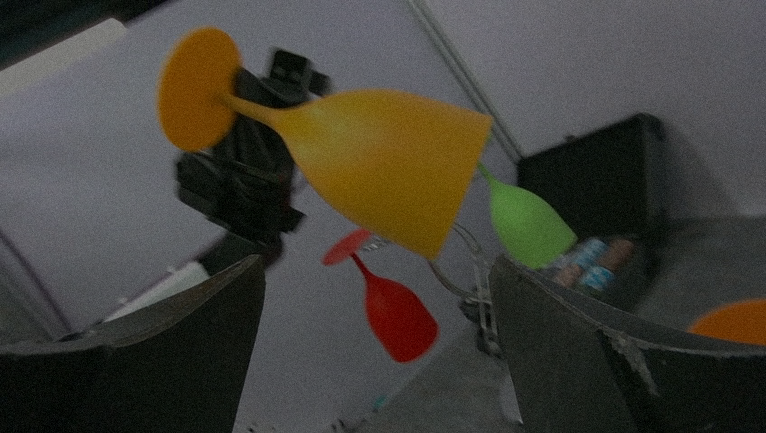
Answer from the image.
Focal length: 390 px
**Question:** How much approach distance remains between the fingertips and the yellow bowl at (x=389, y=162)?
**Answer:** 5.7 centimetres

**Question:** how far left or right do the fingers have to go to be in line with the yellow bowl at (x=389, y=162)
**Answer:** 0.5 centimetres right

